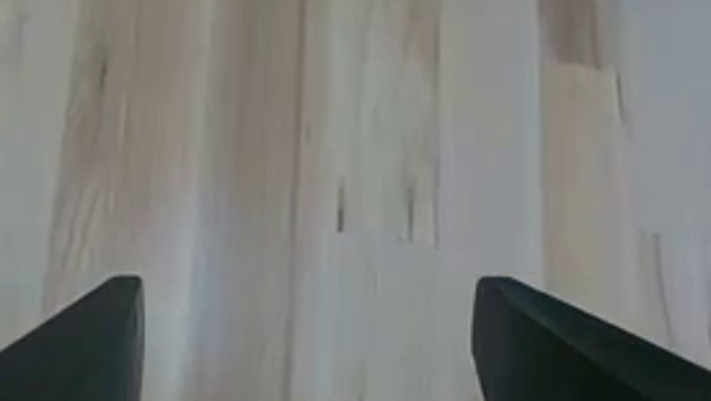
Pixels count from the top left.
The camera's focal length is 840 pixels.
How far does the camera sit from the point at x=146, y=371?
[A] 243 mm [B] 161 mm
A
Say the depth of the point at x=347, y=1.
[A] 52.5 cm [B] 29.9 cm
B
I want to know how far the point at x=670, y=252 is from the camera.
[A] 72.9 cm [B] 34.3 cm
B
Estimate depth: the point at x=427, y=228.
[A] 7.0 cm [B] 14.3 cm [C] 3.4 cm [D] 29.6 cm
D
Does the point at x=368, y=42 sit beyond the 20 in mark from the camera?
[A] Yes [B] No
B
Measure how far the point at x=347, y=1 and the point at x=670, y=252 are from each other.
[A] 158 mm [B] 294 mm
A
